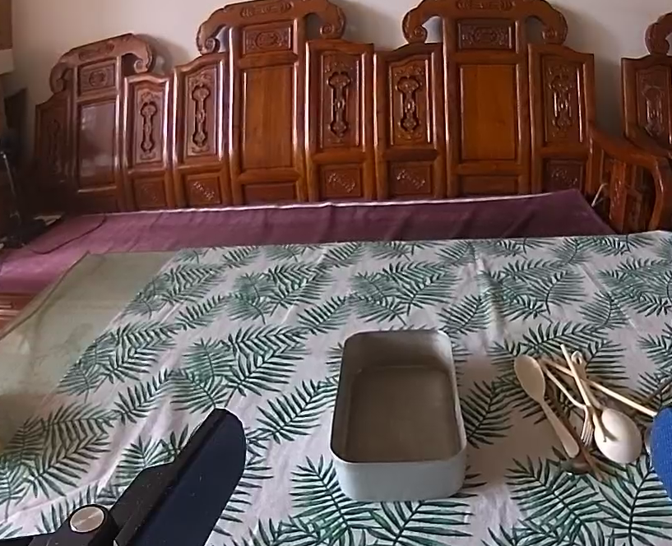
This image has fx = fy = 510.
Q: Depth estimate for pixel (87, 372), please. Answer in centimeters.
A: 65.8 cm or so.
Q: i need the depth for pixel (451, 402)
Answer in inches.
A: Estimated at 20.9 in.
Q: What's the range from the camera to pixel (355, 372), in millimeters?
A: Around 590 mm.
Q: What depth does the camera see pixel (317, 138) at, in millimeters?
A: Roughly 1566 mm from the viewpoint.
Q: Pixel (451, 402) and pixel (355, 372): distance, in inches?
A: Roughly 4.7 in.
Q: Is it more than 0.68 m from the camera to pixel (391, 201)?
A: Yes.
